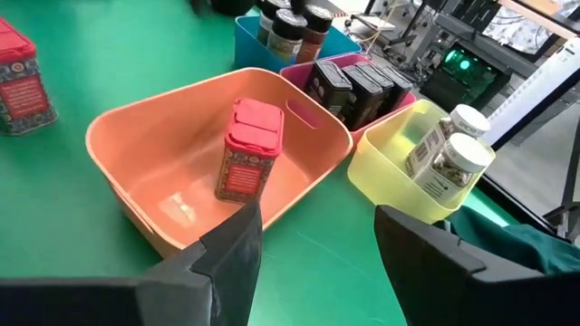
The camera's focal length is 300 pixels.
Suppose two grippers wait at opposite side edges of the image. Which one, right or left, has the shorter reach to the salmon bin at (172, 181)?
left
If this photo were mirrored left to right, would the part of the salmon bin at (172, 181) end up on the right half?
yes
